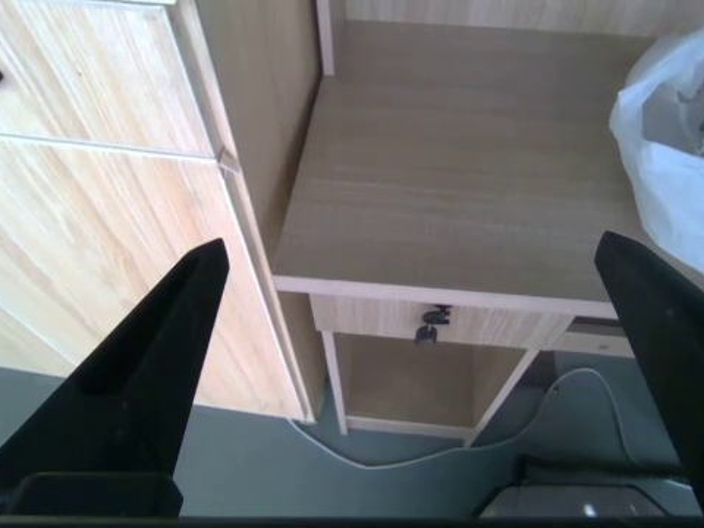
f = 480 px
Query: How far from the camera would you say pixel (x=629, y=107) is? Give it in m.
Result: 0.50
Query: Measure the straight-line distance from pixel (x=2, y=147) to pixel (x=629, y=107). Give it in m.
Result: 0.61
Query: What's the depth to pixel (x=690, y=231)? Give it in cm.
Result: 43
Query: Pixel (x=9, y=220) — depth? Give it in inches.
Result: 22
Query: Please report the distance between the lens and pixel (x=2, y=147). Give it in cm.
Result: 45
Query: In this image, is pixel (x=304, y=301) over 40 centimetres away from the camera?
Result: Yes
